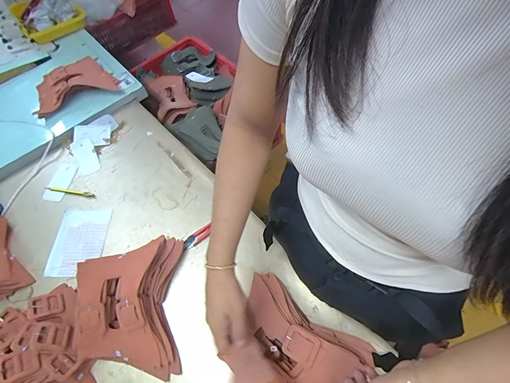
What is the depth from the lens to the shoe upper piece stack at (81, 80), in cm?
79.7
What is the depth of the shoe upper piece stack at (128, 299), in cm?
51.9
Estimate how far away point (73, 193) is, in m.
0.67
